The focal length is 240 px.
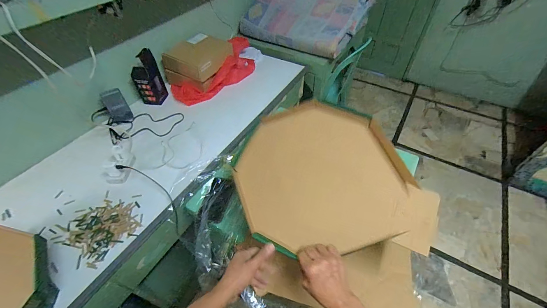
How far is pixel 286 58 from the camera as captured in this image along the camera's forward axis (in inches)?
52.86

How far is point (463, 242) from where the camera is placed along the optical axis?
1396 millimetres

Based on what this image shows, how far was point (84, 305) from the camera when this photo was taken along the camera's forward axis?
63.0 centimetres

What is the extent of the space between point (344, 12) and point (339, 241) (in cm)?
124.1

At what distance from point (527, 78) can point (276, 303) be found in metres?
2.53

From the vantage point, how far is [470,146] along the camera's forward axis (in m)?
1.77

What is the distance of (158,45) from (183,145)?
1.834ft

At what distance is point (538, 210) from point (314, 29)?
1732mm

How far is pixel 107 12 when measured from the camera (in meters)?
0.88

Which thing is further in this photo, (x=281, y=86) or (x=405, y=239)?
(x=281, y=86)

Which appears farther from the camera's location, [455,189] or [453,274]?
[455,189]

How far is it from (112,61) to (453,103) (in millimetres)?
2680

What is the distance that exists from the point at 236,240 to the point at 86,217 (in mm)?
479

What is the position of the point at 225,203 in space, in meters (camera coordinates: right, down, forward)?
(-0.152, 0.154, 0.766)

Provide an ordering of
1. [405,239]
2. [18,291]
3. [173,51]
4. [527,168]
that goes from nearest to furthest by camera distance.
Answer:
[405,239] < [18,291] < [173,51] < [527,168]

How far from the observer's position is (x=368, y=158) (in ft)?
1.97

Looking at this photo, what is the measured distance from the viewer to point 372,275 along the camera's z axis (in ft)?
2.04

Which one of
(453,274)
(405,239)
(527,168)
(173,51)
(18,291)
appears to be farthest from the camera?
(527,168)

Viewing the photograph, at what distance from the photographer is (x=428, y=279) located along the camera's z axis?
1260 millimetres

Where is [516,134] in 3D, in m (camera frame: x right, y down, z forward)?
(2.033, -0.160, 2.041)

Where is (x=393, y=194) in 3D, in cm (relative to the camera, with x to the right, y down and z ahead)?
(27.6, 9.2, 56.2)

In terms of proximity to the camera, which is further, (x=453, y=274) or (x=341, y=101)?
(x=341, y=101)

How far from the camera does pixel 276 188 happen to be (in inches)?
24.10
